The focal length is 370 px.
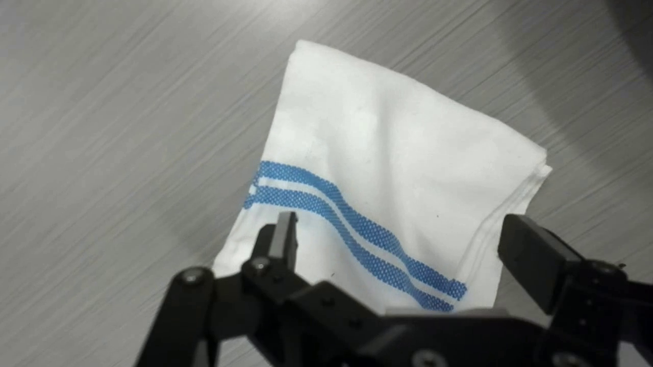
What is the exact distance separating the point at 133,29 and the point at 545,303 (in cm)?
23.9

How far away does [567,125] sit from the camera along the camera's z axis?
0.656 feet

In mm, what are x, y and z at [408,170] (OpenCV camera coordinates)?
(42, -8, 196)

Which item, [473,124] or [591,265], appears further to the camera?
[473,124]

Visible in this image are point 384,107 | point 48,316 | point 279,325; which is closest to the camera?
point 279,325

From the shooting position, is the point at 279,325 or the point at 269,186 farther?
the point at 269,186

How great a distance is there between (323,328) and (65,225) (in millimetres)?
230

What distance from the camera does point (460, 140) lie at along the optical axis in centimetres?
19.4

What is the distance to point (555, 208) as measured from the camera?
0.210m

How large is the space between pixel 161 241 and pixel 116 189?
1.66 inches

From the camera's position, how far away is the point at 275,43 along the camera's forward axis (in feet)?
0.674

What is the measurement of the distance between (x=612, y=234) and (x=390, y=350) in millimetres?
200

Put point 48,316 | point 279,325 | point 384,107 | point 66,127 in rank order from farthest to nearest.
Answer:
point 48,316, point 66,127, point 384,107, point 279,325

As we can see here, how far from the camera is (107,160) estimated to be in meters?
0.228

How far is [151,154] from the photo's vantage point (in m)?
0.225

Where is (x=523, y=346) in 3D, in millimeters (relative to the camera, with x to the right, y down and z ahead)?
(45, 38, 87)

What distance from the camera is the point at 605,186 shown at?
0.205m

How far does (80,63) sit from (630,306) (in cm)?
27.7

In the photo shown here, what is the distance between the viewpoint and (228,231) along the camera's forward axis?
0.762 feet

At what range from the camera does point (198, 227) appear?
0.765 ft

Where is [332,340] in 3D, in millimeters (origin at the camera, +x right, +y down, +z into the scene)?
(1, 34, 83)

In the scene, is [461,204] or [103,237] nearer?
[461,204]

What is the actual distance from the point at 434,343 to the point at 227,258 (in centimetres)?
16.2
